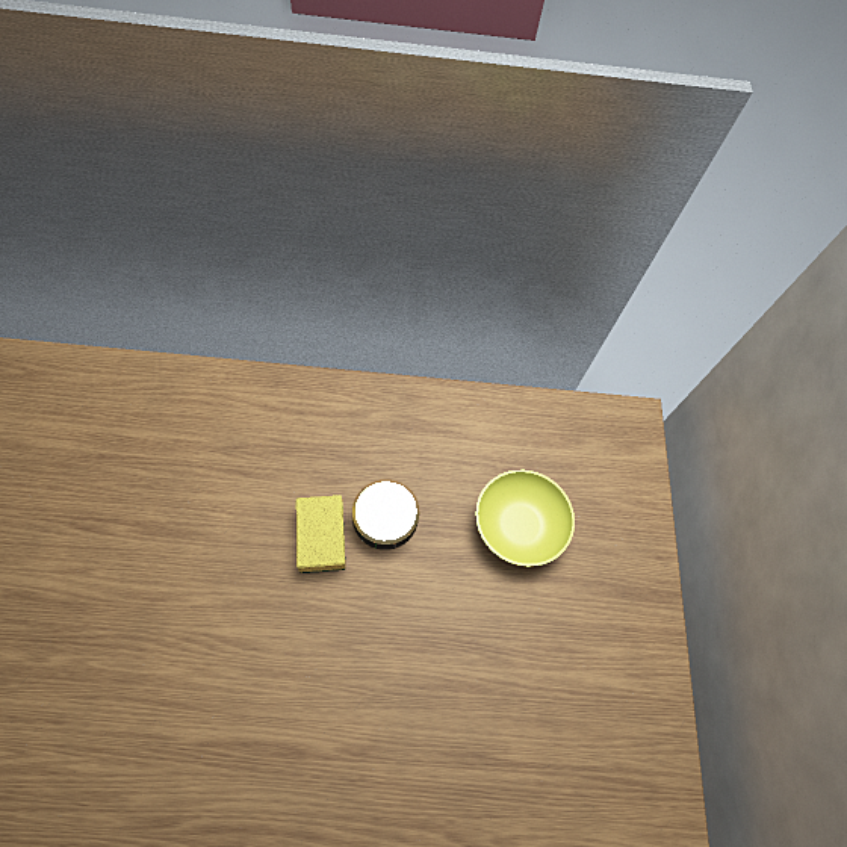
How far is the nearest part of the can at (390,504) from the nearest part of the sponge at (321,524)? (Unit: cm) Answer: 1.2 centimetres
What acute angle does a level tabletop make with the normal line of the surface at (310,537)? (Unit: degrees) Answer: 90 degrees
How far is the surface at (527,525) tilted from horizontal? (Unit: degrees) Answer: 0 degrees
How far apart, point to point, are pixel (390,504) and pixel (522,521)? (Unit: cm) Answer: 17.8 centimetres
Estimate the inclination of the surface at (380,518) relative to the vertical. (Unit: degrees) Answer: 90 degrees
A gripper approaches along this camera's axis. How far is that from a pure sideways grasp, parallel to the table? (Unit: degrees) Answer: 64 degrees
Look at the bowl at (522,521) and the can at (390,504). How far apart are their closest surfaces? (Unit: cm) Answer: 7.2 centimetres
